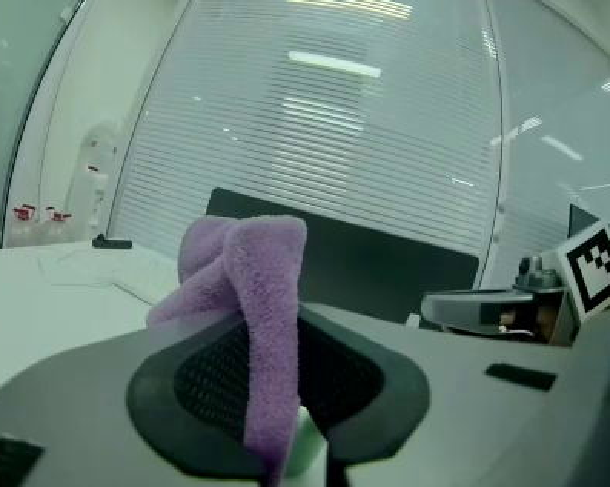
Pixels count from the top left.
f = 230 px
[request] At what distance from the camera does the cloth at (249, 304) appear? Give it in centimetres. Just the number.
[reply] 9.2
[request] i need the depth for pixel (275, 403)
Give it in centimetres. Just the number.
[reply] 9.5
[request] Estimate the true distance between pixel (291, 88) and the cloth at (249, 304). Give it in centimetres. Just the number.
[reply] 72.5
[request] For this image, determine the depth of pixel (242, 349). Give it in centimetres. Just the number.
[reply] 9.0
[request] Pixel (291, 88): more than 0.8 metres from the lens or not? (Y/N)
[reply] N
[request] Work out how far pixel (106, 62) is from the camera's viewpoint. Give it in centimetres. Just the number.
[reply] 101.7
